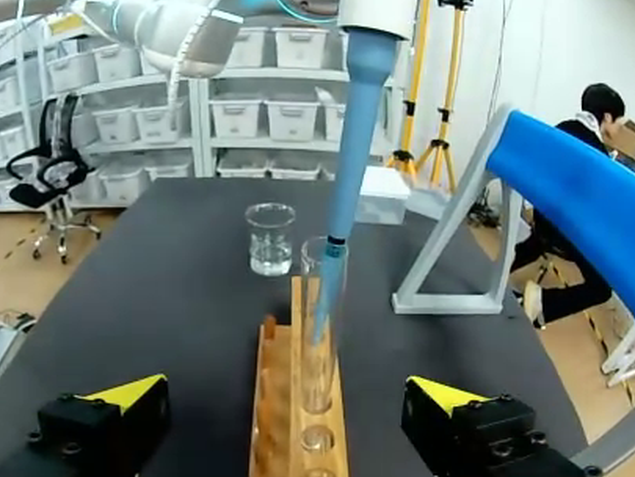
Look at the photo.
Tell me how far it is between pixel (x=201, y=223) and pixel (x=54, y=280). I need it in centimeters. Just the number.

157.2

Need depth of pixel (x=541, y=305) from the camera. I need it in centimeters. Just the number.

139.8

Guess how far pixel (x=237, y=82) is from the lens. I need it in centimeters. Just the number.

197.2

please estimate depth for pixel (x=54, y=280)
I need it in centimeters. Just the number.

143.2

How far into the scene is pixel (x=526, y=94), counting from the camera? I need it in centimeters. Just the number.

209.6

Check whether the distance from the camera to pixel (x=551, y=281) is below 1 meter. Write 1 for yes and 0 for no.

0

